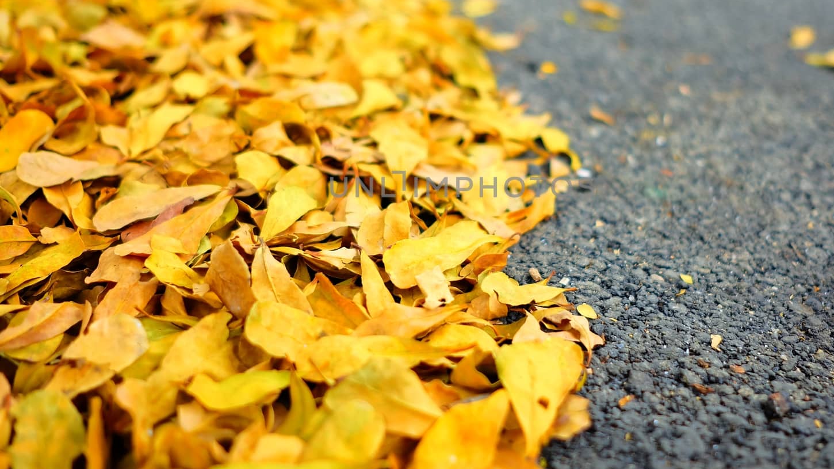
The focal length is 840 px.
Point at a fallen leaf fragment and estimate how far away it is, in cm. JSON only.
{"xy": [146, 205], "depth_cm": 39.9}
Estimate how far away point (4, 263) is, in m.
0.380
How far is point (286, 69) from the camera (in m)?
0.504
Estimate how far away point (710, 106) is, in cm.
55.9
